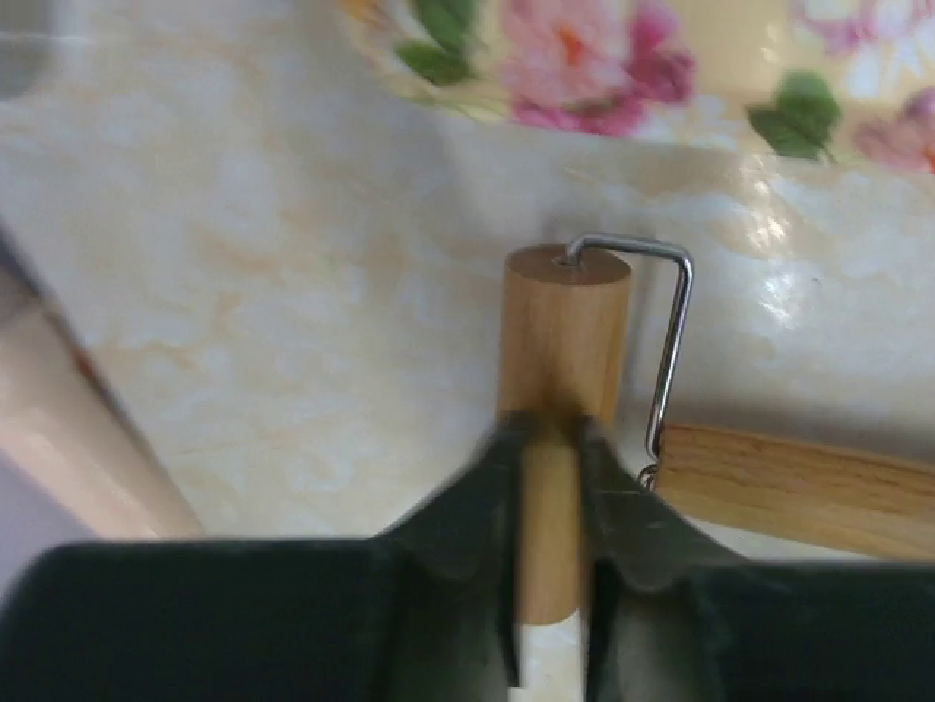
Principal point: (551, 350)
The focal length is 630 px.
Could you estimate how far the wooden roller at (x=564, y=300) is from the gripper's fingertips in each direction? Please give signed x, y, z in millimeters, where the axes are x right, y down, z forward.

(3, -30, -15)

